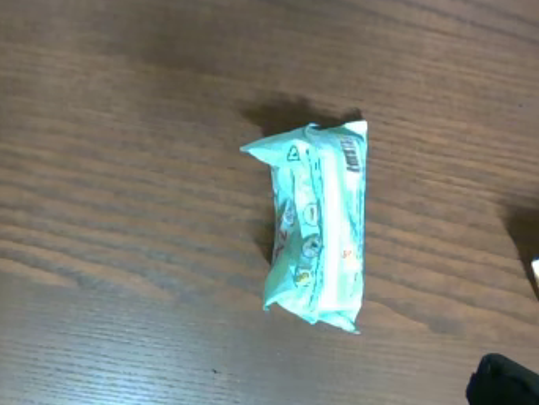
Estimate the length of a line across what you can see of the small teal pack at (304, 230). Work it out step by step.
Actual size ≈ 10.5 cm
Endpoints: (304, 128), (304, 317)
Size in the image = 317 - 128 = 189 px
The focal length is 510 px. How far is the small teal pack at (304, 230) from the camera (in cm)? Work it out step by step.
Distance from the camera = focal length * actual size / size in the image = 510 * 10.5 / 189 = 28.3 cm
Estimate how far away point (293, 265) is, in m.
0.279
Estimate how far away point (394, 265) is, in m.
0.323
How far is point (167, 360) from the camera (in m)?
0.312
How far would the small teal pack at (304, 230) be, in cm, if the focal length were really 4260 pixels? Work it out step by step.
Distance from the camera = focal length * actual size / size in the image = 4260 * 10.5 / 189 = 236.7 cm
